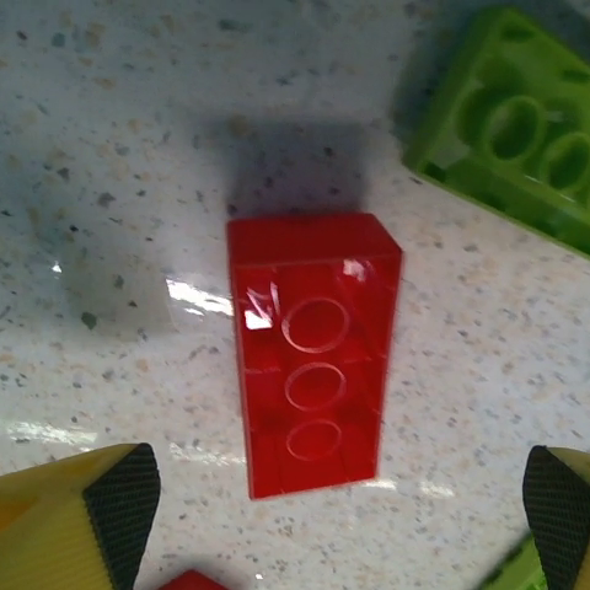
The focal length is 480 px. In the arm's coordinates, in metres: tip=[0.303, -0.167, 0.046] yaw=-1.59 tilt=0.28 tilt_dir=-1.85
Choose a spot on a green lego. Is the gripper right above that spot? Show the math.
Green lego: pixel (526, 134)
Spot straight below the gripper: (323, 415)
Error right in the picture: about 0.045 m
Error up in the picture: about 0.055 m
Picture right, in the arm's axes = (cos(yaw), sin(yaw)) = (cos(-1.59), sin(-1.59)) = (-0.019, -1.000)
Picture up, in the arm's axes = (-sin(yaw), cos(yaw)) = (1.000, -0.019)
Move = error right * picture right + error up * picture up = 0.045 * (-0.019, -1.000) + 0.055 * (1.000, -0.019) = (0.054, -0.046) m
Target = tip + move = (0.303, -0.167) + (0.054, -0.046) = (0.357, -0.213) m
Distance to move = sqrt(0.054^2 + (-0.046)^2) = 0.071 m
Lined up (within 0.02 m)? 0.071 >= 0.02, so no
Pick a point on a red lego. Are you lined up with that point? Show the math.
Red lego: pixel (314, 277)
Spot straight below the gripper: (323, 415)
Error right in the picture: about -0.001 m
Error up in the picture: about 0.035 m
Picture right, in the arm's axes = (cos(yaw), sin(yaw)) = (cos(-1.59), sin(-1.59)) = (-0.019, -1.000)
Picture up, in the arm's axes = (-sin(yaw), cos(yaw)) = (1.000, -0.019)
Move = error right * picture right + error up * picture up = -0.001 * (-0.019, -1.000) + 0.035 * (1.000, -0.019) = (0.035, 0.000) m
Target = tip + move = (0.303, -0.167) + (0.035, 0.000) = (0.338, -0.167) m
Distance to move = sqrt(0.035^2 + 0.000^2) = 0.035 m
Lined up (within 0.02 m)? 0.035 >= 0.02, so no
